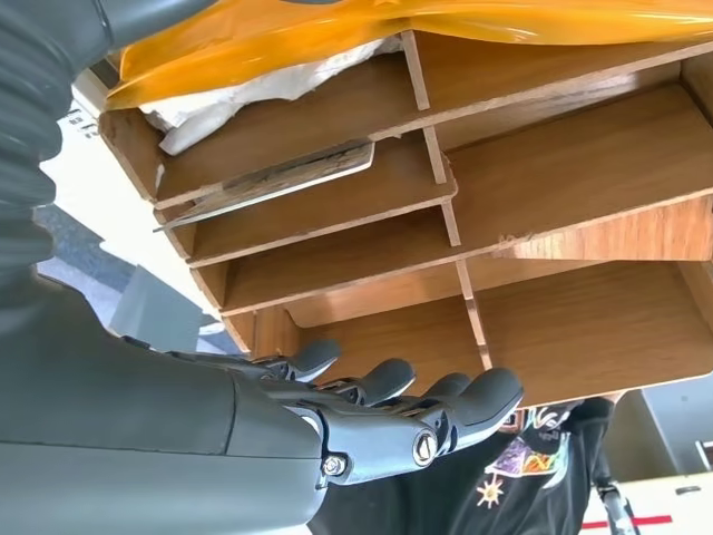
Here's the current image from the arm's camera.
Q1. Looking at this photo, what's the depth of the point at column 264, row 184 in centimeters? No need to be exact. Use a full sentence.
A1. In camera coordinates, the point at column 264, row 184 has a depth of 16 centimeters.

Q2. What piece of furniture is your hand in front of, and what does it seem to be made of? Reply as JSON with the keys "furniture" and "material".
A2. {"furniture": "shelving unit", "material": "wood"}

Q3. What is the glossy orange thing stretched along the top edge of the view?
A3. It looks like a sheet or bag of shiny orange plastic.

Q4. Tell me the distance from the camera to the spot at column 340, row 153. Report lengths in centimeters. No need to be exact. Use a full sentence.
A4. From the lens, the spot at column 340, row 153 is about 16 centimeters away.

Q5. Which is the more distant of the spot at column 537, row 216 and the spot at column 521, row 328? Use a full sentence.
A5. Of the spot at column 537, row 216 and the spot at column 521, row 328, the more remote from the camera is the spot at column 521, row 328.

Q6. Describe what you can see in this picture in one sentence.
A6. A dark grey robotic hand reaches in front of a mostly empty brown wooden shelving unit with orange plastic across one end, while someone in a black top with a colourful print is partly visible behind it.

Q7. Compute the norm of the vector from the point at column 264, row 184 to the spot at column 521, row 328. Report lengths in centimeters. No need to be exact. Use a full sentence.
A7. Taking depth into account, the point at column 264, row 184 and the spot at column 521, row 328 are 14 centimeters apart.

